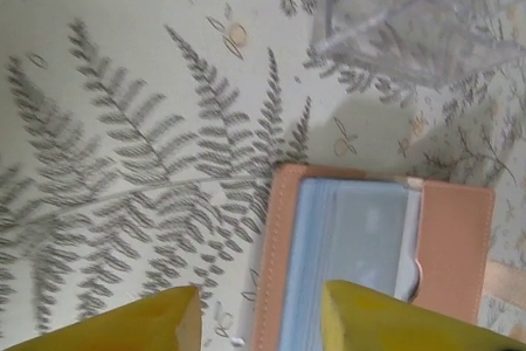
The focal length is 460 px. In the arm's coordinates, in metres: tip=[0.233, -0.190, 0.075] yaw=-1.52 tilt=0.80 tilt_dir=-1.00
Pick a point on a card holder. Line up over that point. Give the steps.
Card holder: pixel (450, 214)
Where the gripper would land: (125, 239)
Gap right in the picture ≈ 0.175 m
Gap up in the picture ≈ -0.021 m, ignoring height (the point only appears above the landing spot because of the viewpoint)
Picture right, in the arm's axes = (cos(yaw), sin(yaw)) = (cos(-1.52), sin(-1.52)) = (0.051, -0.999)
Picture up, in the arm's axes = (-sin(yaw), cos(yaw)) = (0.999, 0.051)
Move = gap right × picture right + gap up × picture up = 0.175 × (0.051, -0.999) + (-0.021) × (0.999, 0.051) = (-0.012, -0.176) m
Target = tip + move = (0.233, -0.190) + (-0.012, -0.176) = (0.221, -0.366) m
Distance to move = √((-0.012)² + (-0.176)²) = 0.176 m
Lined up already (within 0.02 m)? 0.176 ≥ 0.02, so no
